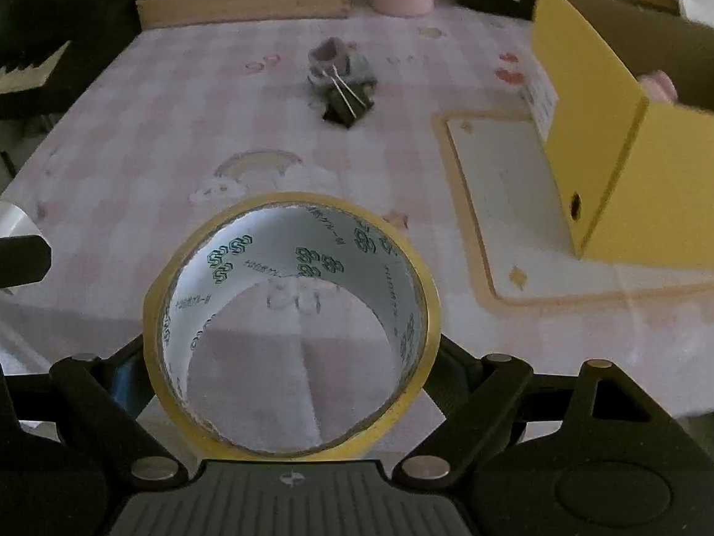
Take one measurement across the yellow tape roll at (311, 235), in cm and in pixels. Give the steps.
True size ≈ 7.3 cm
Edge pixels: (143, 326), (439, 326)
Size in the image = 439 - 143 = 296 px
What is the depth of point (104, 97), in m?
0.456
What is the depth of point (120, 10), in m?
0.561
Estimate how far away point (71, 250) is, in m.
0.297
